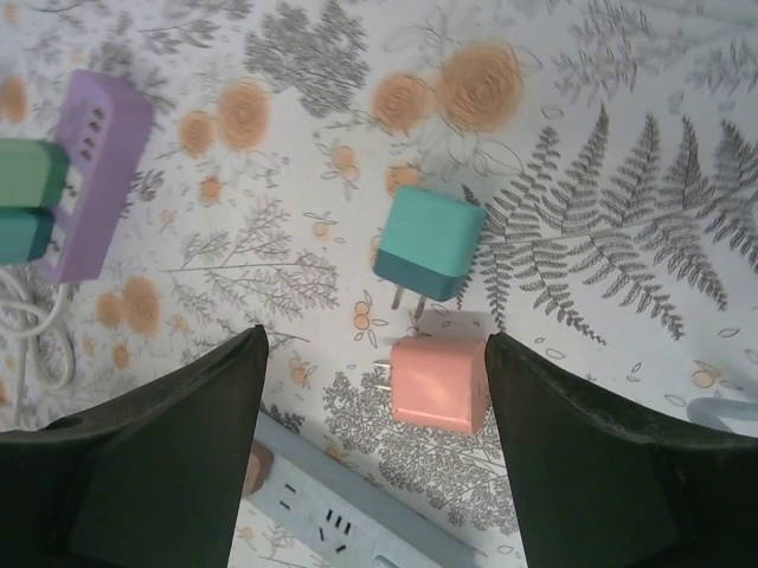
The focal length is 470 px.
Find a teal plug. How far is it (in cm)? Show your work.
Location: (32, 165)
Opposite edges: (34, 141), (34, 206)
Size in the image = 206 - 141 = 65 px
Actual size: about 4.4 cm
Depth = focal length * actual size / size in the image = 470 * 4.4 / 65 = 31.8 cm
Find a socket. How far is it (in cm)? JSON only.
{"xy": [107, 117], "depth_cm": 29.8}
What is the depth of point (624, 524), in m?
0.067
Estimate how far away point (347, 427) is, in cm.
28.2
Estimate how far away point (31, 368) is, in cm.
45.2
